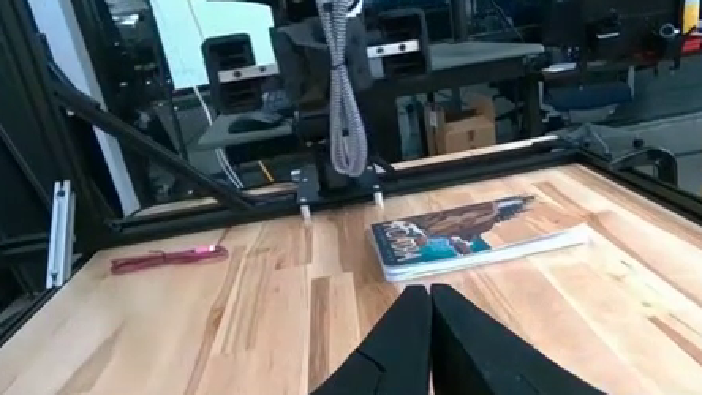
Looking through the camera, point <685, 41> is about 212.8 cm away.
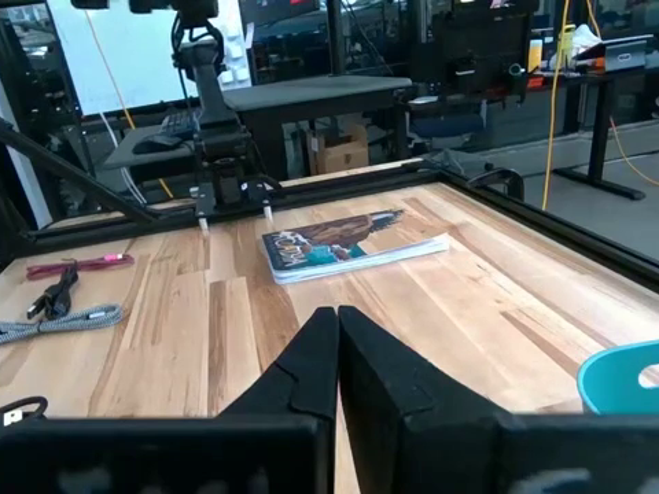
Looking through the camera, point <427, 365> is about 7.5 cm away.
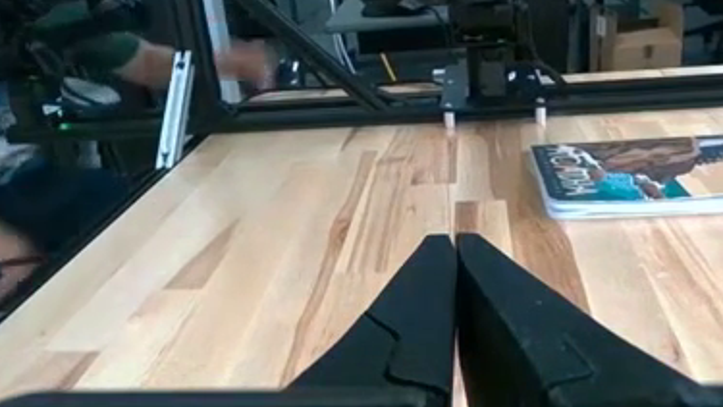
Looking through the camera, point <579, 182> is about 53.1 cm away.
